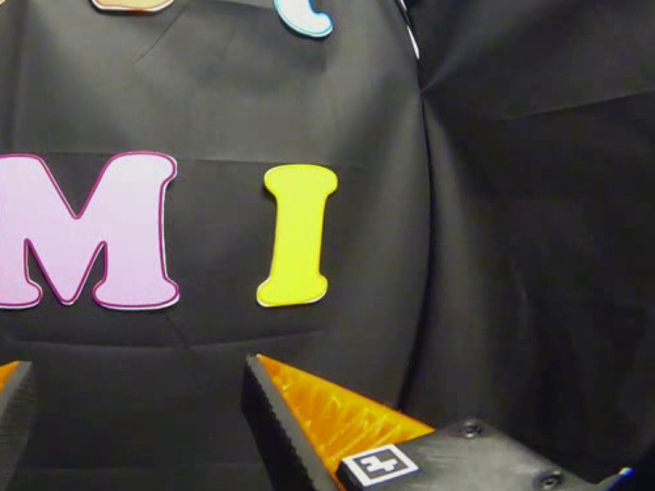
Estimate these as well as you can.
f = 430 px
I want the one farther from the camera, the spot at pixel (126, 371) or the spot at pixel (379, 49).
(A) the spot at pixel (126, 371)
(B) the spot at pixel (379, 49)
B

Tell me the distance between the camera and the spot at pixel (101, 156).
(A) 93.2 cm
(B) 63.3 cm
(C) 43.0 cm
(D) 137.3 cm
B

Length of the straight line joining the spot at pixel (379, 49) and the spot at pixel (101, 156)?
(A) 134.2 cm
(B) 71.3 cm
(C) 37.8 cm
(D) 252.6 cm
B

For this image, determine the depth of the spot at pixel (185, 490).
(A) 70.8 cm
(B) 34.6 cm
A

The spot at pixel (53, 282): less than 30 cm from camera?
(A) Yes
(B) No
B

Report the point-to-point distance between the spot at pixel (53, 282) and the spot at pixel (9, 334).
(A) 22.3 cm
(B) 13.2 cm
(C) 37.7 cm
B

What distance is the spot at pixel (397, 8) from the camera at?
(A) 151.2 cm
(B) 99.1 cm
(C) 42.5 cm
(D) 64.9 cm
B

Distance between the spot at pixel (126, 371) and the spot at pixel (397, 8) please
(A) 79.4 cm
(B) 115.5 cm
B

